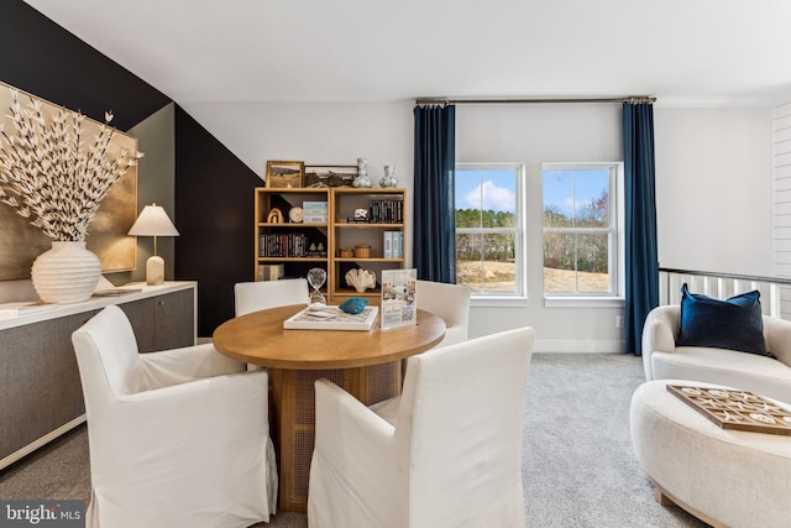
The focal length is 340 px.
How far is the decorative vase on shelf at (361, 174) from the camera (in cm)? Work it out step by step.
Edges: (362, 157), (362, 187)
True span ≈ 29.8 cm
Span in the image = 187 − 157 = 30 px
Depth = focal length × true span ÷ span in the image = 340 × 29.8 ÷ 30 = 337.7 cm
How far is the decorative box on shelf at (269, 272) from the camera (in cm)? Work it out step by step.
Edges: (257, 272), (284, 272)
True span ≈ 26.8 cm
Span in the image = 284 − 257 = 27 px
Depth = focal length × true span ÷ span in the image = 340 × 26.8 ÷ 27 = 337.5 cm
